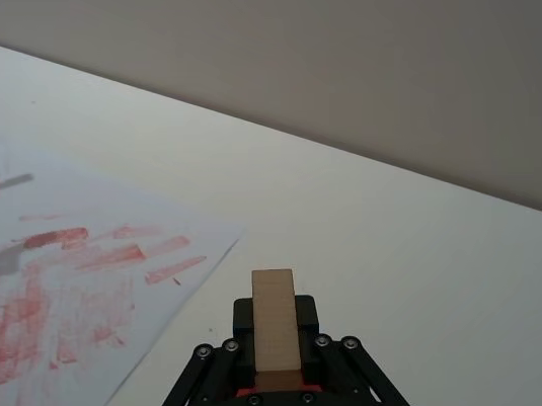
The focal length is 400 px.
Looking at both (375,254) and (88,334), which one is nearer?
(88,334)

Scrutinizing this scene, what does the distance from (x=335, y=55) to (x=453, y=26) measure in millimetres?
93

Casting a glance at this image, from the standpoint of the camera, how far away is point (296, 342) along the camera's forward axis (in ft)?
0.494

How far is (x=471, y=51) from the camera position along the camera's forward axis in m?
0.288

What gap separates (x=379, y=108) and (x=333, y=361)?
0.263m

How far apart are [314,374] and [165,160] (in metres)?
0.268

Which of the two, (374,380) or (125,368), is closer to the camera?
(374,380)

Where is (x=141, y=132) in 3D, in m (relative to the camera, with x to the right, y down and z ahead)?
(-0.130, -0.071, 0.397)

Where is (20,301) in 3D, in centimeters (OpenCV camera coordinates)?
(-15.3, 6.0, 23.8)

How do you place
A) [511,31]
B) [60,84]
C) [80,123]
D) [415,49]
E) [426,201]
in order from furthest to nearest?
1. [60,84]
2. [80,123]
3. [426,201]
4. [415,49]
5. [511,31]

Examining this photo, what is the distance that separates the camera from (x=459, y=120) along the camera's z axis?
322 millimetres

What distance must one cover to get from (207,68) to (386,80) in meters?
0.186

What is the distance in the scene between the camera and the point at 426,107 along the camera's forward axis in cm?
32.9

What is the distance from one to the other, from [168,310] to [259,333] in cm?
10.8

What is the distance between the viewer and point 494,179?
33.5 cm

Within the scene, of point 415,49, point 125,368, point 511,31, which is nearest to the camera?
point 125,368

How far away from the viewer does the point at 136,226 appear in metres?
0.297

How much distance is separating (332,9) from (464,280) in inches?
8.97

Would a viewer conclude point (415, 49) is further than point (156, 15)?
No

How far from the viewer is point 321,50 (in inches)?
13.50

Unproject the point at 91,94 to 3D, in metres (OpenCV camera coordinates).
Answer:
(-0.206, -0.125, 0.453)

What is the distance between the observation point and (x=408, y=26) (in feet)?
0.980

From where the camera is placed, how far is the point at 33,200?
0.311 meters
